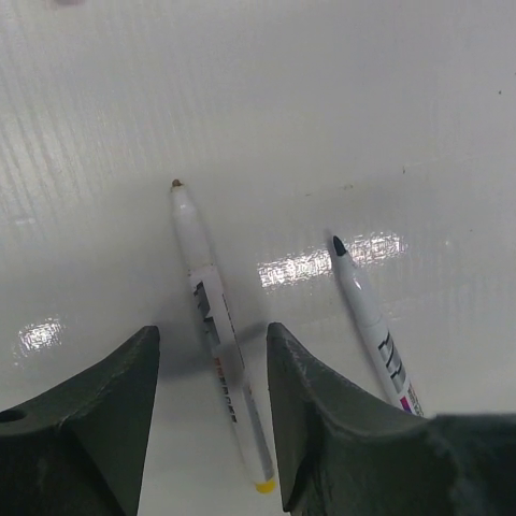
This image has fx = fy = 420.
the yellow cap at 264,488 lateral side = right
